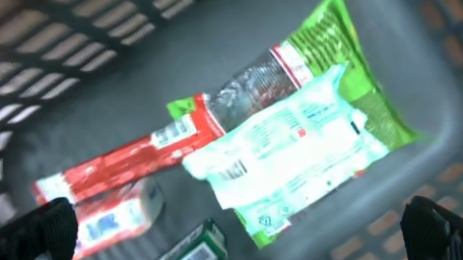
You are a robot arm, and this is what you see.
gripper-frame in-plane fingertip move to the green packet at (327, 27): Right 67 millimetres, up 9 millimetres
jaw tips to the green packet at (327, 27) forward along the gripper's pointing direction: 183 millimetres
